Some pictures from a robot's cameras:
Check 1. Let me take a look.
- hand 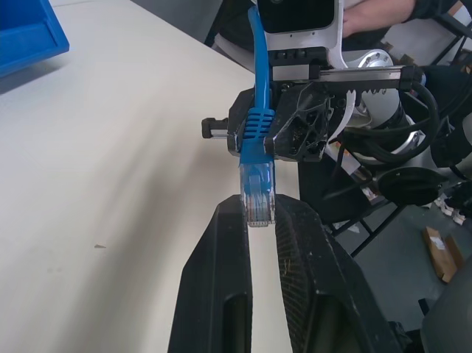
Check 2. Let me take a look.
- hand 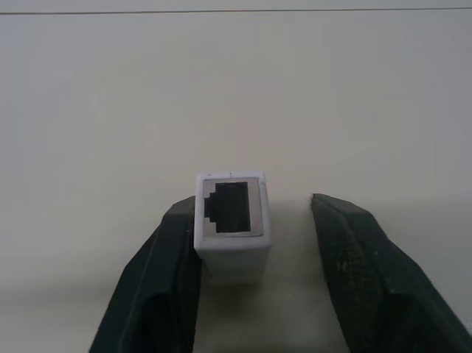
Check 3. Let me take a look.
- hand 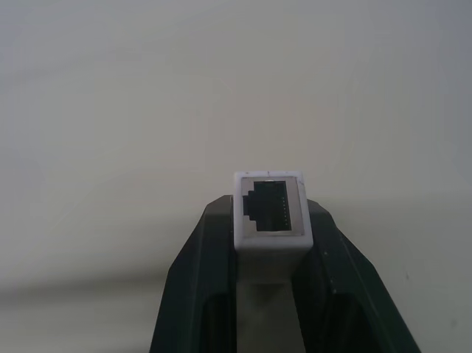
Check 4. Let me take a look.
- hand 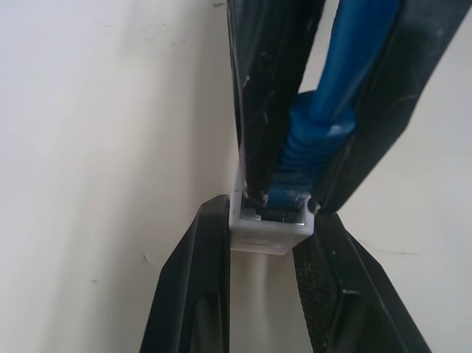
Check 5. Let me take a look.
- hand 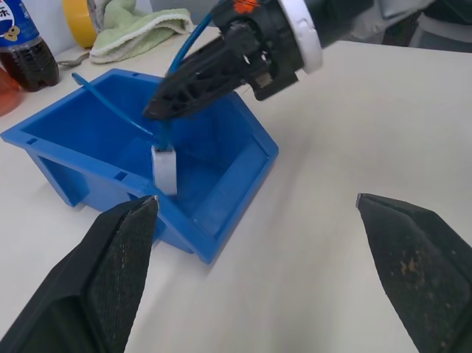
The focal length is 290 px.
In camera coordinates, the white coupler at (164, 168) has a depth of 23 centimeters.
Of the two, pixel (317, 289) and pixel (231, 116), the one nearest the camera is pixel (317, 289).
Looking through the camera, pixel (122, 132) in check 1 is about 27 centimeters away.
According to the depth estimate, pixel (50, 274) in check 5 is 6 centimeters from the camera.
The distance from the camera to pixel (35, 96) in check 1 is 25 centimeters.
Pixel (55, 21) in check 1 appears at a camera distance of 25 centimeters.
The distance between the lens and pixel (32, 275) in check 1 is 16 centimeters.
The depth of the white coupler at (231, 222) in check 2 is 7 centimeters.
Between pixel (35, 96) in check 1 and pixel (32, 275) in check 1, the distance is 16 centimeters.
